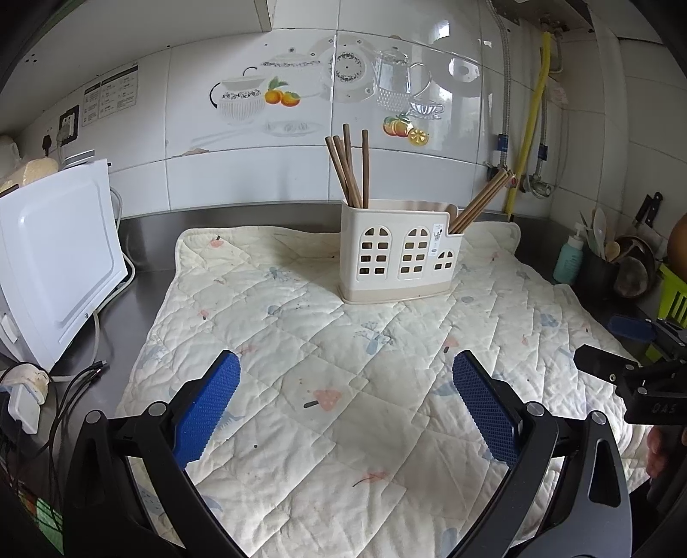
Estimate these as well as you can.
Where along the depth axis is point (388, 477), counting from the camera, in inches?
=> Approximately 6.6 in
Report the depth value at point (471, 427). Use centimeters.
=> Approximately 20.7 cm
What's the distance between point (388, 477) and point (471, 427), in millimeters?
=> Approximately 98 mm
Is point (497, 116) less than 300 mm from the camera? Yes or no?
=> No
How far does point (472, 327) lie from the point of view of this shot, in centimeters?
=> Approximately 34.9 cm
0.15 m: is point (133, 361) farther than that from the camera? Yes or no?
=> Yes
